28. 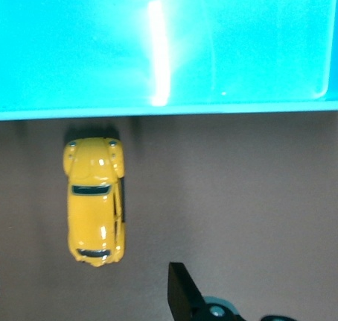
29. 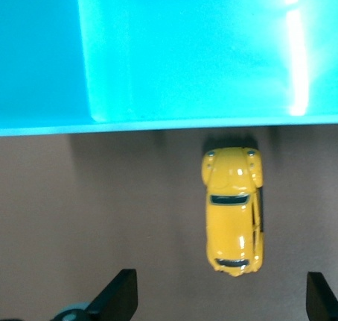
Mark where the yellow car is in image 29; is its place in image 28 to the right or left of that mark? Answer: left
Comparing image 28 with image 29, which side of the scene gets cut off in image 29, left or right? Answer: right
